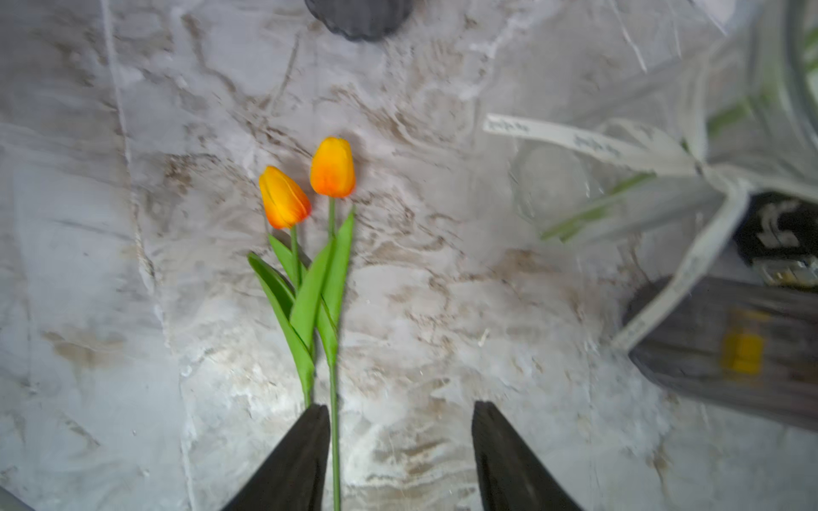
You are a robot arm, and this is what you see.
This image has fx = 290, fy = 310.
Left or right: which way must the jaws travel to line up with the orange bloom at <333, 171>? left
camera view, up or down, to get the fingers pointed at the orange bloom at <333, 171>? up
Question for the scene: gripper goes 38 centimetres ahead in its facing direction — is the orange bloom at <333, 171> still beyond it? Nope
